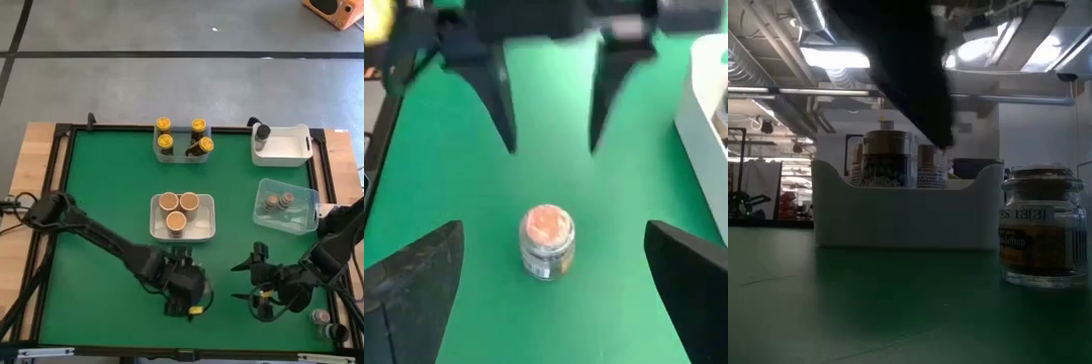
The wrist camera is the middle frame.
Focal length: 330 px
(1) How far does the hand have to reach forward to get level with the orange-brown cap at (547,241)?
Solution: 9.3 centimeters
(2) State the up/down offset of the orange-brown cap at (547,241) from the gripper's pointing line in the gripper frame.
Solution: down: 5.8 centimeters
